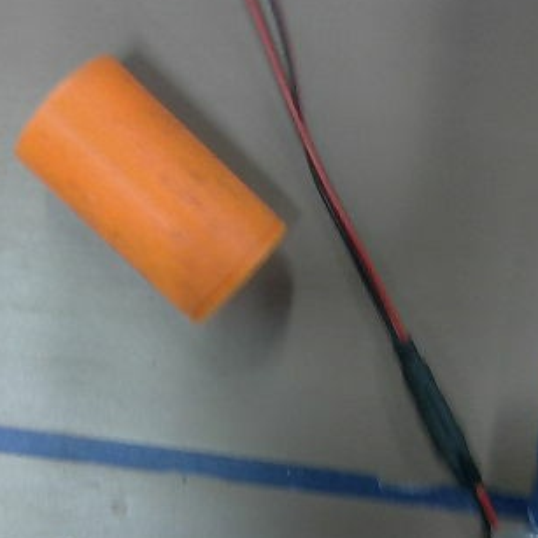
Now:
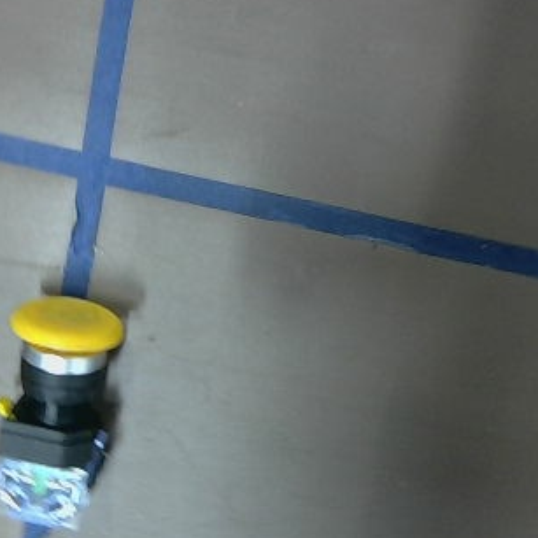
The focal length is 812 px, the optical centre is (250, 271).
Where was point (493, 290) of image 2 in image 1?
[302, 511]
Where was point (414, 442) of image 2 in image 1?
out of view
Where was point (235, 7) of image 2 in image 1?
[24, 270]
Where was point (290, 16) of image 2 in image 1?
[77, 274]
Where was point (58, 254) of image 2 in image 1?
out of view
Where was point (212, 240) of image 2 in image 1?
[26, 487]
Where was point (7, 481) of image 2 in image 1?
out of view
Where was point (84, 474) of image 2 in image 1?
out of view
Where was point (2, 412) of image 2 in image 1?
out of view
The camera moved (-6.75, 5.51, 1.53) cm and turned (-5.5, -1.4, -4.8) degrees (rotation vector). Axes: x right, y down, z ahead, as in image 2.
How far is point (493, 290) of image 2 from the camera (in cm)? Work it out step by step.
In image 1: (302, 511)
Lens distortion: small
Corrected for the turn = (302, 511) rotated by (5.5, 1.4, 4.8) degrees = (304, 433)
Disparity in x = 304 - 493 = -189 px
Pixels from centre = 304 - 250 = 54 px
Depth = (focal length × move right - pixels from centre × move ahead) / disparity = (812 × (-6.75) - 54 × 1.53) / (-189) = (-5481 - 82.62) / (-189) = -5563.62 / (-189) = 29.4 cm
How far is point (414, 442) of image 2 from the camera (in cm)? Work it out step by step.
In image 1: out of view, so can't triangulate
Depth by eye ≈ 30.8 cm
